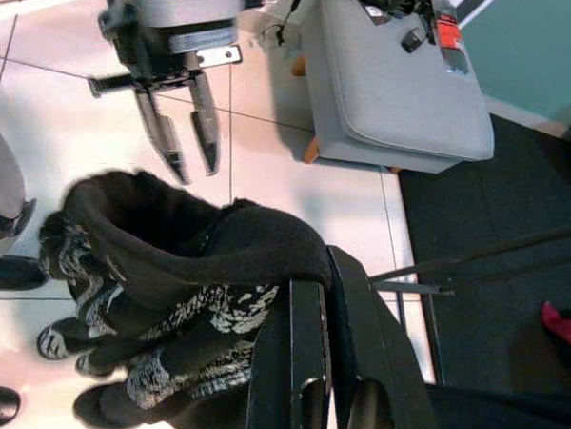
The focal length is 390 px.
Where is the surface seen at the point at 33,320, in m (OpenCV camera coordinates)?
(-0.510, 0.215, 0.786)

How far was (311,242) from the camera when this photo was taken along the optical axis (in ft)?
0.312

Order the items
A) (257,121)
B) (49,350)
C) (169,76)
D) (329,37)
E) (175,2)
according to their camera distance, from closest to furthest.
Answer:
(175,2)
(169,76)
(49,350)
(329,37)
(257,121)

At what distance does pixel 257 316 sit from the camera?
10.1cm

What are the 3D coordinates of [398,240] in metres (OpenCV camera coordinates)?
(0.384, 0.089, 1.309)

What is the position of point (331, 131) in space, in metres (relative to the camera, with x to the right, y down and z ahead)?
(0.120, -0.217, 0.995)

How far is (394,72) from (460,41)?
332 millimetres

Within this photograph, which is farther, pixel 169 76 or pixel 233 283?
pixel 169 76

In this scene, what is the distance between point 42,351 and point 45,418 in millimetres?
123

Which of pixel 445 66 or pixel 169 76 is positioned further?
pixel 445 66

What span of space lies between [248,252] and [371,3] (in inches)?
43.65

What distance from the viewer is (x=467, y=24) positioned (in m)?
1.327

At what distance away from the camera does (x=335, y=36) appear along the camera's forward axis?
0.962 meters

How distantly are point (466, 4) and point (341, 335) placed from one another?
1.482 meters

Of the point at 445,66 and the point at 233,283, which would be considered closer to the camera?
the point at 233,283

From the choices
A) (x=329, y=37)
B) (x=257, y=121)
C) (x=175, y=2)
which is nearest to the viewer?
(x=175, y=2)

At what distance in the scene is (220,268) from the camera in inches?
3.80

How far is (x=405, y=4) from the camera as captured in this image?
3.381ft

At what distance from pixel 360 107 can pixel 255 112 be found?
1.371 feet

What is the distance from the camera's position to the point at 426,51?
3.527 feet

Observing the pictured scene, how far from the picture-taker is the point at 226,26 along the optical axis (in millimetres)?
205

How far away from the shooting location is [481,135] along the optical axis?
1.075 meters

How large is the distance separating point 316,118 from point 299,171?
7.93 inches
